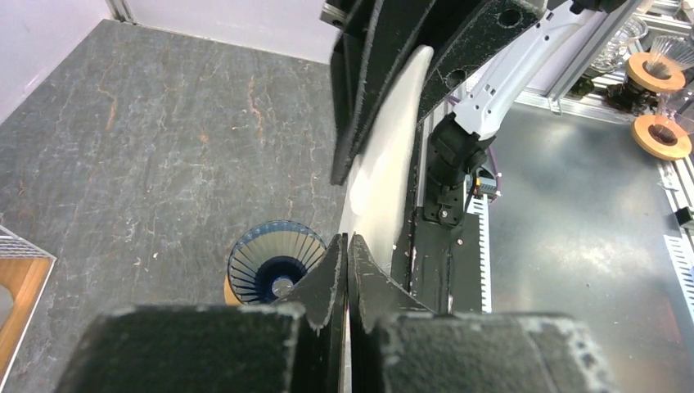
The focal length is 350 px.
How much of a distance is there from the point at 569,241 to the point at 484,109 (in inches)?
12.27

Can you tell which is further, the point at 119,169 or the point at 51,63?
the point at 51,63

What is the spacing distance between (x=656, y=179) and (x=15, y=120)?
1.232 metres

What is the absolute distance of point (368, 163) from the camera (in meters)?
0.158

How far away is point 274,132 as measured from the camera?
67.4 centimetres

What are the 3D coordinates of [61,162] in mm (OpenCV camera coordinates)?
(-486, -58, 584)

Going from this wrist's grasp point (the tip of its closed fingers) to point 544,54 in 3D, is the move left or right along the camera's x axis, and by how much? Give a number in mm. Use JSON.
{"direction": "right", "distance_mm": 237}

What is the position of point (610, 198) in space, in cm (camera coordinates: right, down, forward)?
(50.4, 0.2, 68.3)

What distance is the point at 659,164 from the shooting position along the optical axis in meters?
0.748

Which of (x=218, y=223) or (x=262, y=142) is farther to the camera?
(x=262, y=142)

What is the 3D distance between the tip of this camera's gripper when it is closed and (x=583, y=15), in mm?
412

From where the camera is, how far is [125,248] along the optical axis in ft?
1.717

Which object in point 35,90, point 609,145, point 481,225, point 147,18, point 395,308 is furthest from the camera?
point 147,18

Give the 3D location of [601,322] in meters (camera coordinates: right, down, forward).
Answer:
(0.391, 0.196, 0.549)

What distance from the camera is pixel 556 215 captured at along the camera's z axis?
2.123 feet

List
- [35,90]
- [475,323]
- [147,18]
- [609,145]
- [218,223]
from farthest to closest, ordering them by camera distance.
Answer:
[147,18], [609,145], [35,90], [218,223], [475,323]

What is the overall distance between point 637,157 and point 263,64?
0.835 metres

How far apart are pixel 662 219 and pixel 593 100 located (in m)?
0.319

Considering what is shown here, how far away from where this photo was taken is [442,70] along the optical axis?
0.156m

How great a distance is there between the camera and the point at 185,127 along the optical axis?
65.4 cm

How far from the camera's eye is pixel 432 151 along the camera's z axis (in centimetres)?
65.4

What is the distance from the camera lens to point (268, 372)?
30mm

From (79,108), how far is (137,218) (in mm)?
276

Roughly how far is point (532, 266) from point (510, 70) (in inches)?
12.74

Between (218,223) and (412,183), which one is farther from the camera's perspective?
(412,183)

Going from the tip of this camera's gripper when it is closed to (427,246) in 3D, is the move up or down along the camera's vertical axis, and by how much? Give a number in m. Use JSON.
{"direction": "down", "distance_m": 0.063}

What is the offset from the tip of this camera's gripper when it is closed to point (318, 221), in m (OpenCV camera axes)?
(-0.054, 0.021, 0.436)
